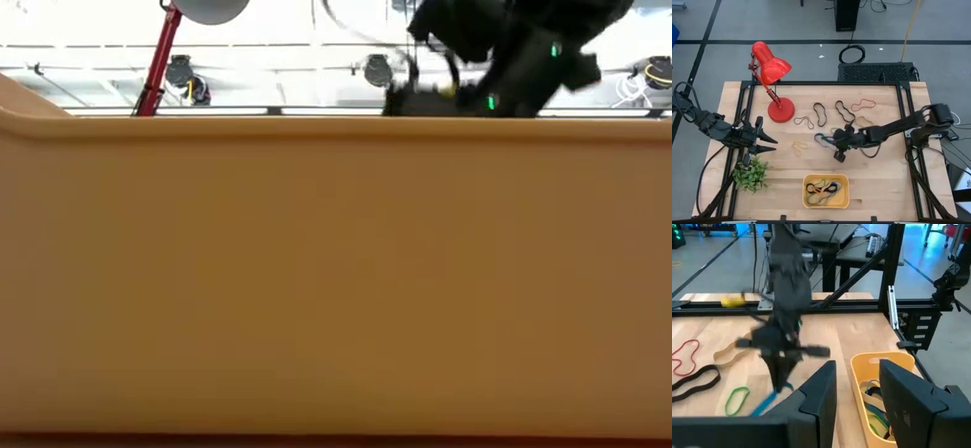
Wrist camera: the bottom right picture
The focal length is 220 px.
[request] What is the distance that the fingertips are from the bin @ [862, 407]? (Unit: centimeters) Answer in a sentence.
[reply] Distance from the claw tips to the bin @ [862, 407] is estimated at 27.9 centimeters.
